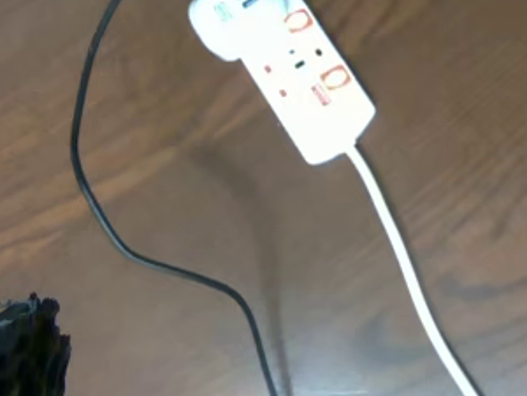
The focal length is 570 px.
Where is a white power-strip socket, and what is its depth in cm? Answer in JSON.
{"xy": [301, 73], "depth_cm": 43.1}
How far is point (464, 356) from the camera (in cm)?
41.6
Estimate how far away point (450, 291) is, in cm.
42.4
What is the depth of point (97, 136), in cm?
46.9
